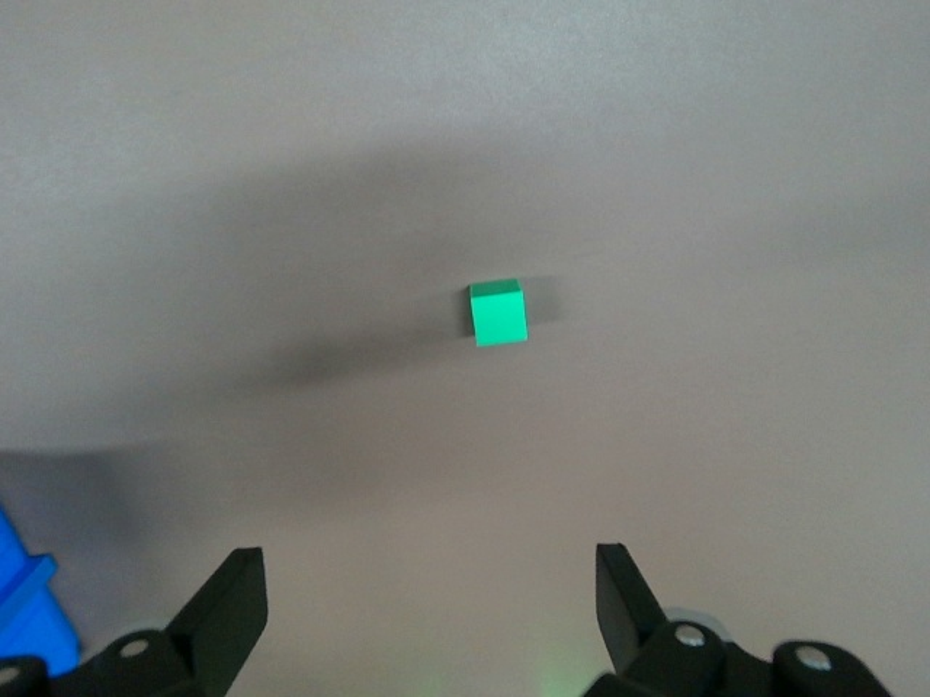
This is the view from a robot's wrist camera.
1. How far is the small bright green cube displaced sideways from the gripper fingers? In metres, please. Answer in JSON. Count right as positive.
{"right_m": 0.033}
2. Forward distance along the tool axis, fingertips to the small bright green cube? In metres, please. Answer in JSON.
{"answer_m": 0.224}
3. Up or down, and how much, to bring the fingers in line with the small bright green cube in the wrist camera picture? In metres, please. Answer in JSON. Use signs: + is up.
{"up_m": 0.063}
